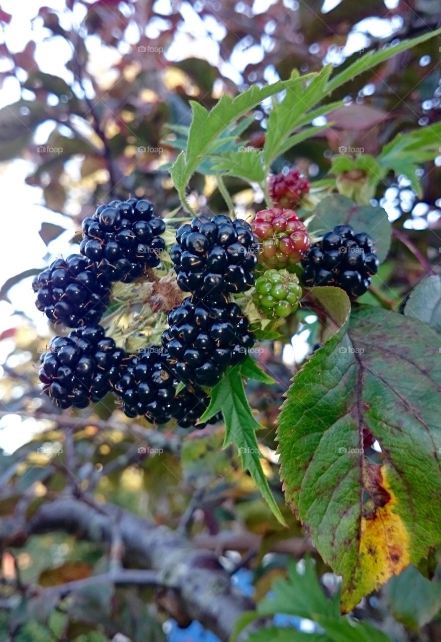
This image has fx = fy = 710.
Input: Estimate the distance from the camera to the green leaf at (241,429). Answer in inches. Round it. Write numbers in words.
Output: Seven inches
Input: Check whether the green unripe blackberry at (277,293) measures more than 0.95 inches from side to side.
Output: Nope
